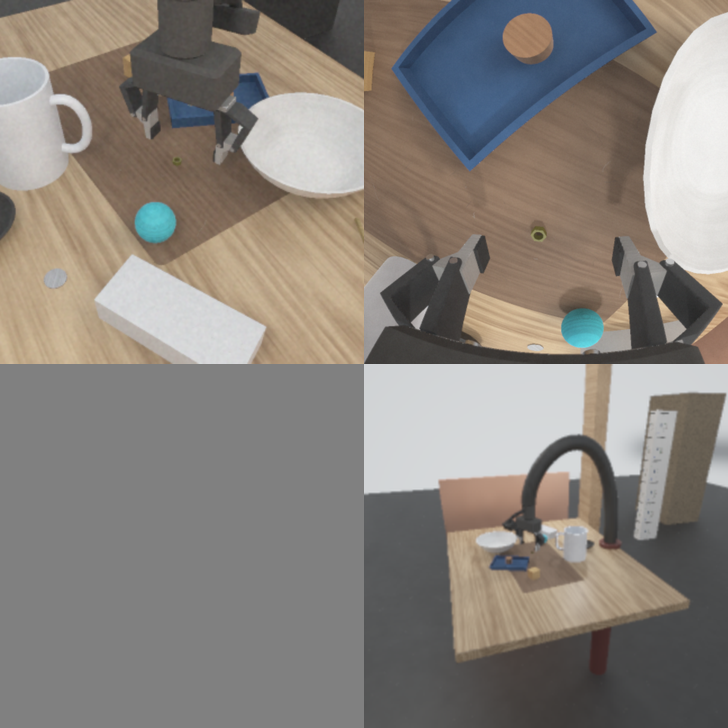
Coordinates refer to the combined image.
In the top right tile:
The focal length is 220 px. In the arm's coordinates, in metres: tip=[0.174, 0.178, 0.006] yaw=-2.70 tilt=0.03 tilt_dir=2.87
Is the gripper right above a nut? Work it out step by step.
Nut: at (538, 238)
Where the gripper would land: (550, 226)
Error right in the image ≈ -0.009 m
Error up in the image ≈ -0.008 m
Image right, in the arm's axes = (cos(yaw), sin(yaw)) = (cos(-2.70), sin(-2.70)) = (-0.904, -0.427)
Image up, in the arm's axes = (-sin(yaw), cos(yaw)) = (0.427, -0.904)
Move = error right × image right + error up × image up = -0.009 × (-0.904, -0.427) + (-0.008) × (0.427, -0.904) = (0.005, 0.011) m
Target = tip + move = (0.174, 0.178) + (0.005, 0.011) = (0.179, 0.189) m
Length of the move = √(0.005² + 0.011²) = 0.012 m
Lined up (within 0.02 m)? 0.012 < 0.02, so yes
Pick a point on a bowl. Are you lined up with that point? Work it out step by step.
Bowl: at (727, 144)
Where the gripper would land: (550, 226)
Error right in the image ≈ 0.126 m
Error up in the image ≈ 0.063 m
Image right, in the arm's axes = (cos(yaw), sin(yaw)) = (cos(-2.70), sin(-2.70)) = (-0.904, -0.427)
Image up, in the arm's axes = (-sin(yaw), cos(yaw)) = (0.427, -0.904)
Move = error right × image right + error up × image up = 0.126 × (-0.904, -0.427) + 0.063 × (0.427, -0.904) = (-0.087, -0.111) m
Target = tip + move = (0.174, 0.178) + (-0.087, -0.111) = (0.087, 0.067) m
Length of the move = √((-0.087)² + (-0.111)²) = 0.141 m
Lined up (within 0.02 m)? 0.141 ≥ 0.02, so no
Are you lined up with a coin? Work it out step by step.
Coin: at (535, 346)
Where the gripper would land: (550, 226)
Error right in the image ≈ -0.028 m
Error up in the image ≈ -0.191 m
Image right, in the arm's axes = (cos(yaw), sin(yaw)) = (cos(-2.70), sin(-2.70)) = (-0.904, -0.427)
Image up, in the arm's axes = (-sin(yaw), cos(yaw)) = (0.427, -0.904)
Move = error right × image right + error up × image up = -0.028 × (-0.904, -0.427) + (-0.191) × (0.427, -0.904) = (-0.056, 0.185) m
Target = tip + move = (0.174, 0.178) + (-0.056, 0.185) = (0.118, 0.363) m
Length of the move = √((-0.056)² + 0.185²) = 0.193 m
Lined up (within 0.02 m)? 0.193 ≥ 0.02, so no
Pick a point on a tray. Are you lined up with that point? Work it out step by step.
Tray: at (498, 85)
Where the gripper would land: (550, 226)
Error right in the image ≈ -0.028 m
Error up in the image ≈ 0.094 m
Image right, in the arm's axes = (cos(yaw), sin(yaw)) = (cos(-2.70), sin(-2.70)) = (-0.904, -0.427)
Image up, in the arm's axes = (-sin(yaw), cos(yaw)) = (0.427, -0.904)
Move = error right × image right + error up × image up = -0.028 × (-0.904, -0.427) + 0.094 × (0.427, -0.904) = (0.065, -0.073) m
Target = tip + move = (0.174, 0.178) + (0.065, -0.073) = (0.239, 0.105) m
Length of the move = √(0.065² + (-0.073)²) = 0.098 m
Lined up (within 0.02 m)? 0.098 ≥ 0.02, so no
